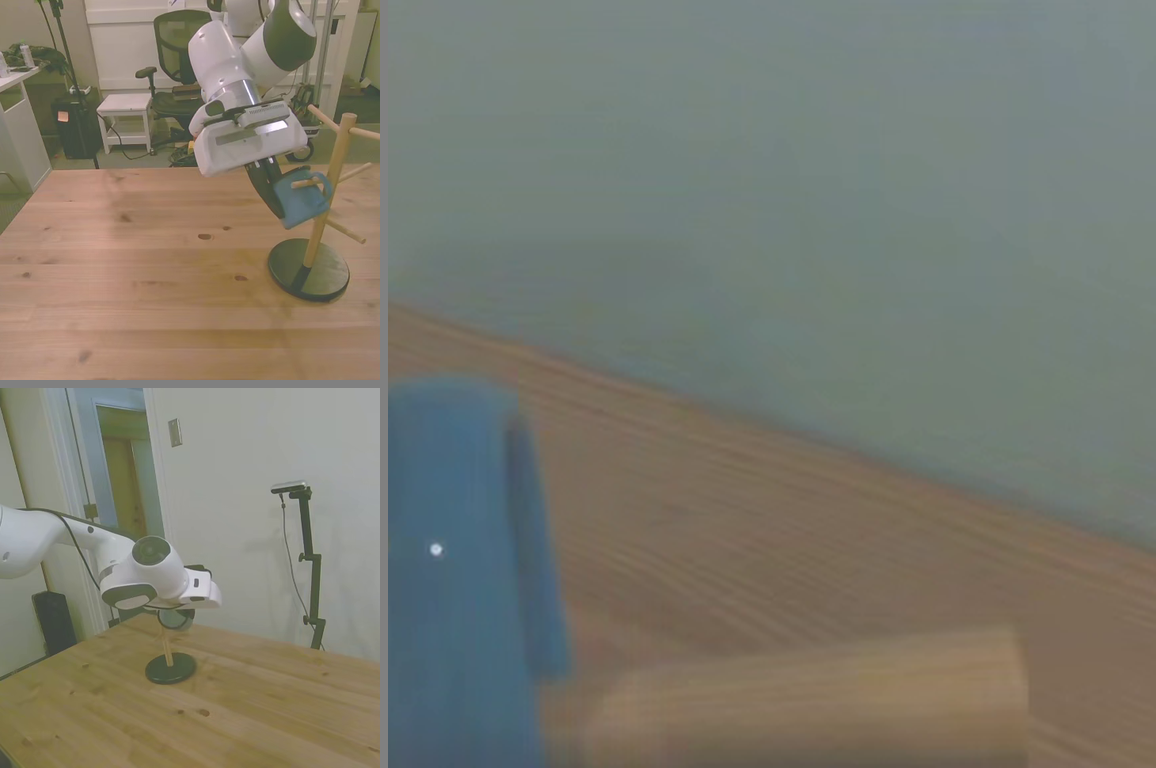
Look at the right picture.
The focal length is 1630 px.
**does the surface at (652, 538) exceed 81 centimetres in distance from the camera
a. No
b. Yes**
a

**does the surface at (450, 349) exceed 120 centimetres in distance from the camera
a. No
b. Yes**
a

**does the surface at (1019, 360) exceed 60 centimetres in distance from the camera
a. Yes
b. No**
a

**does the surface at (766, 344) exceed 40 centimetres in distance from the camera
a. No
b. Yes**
b

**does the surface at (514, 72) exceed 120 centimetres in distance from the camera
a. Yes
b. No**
b

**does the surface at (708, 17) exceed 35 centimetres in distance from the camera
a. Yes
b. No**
a

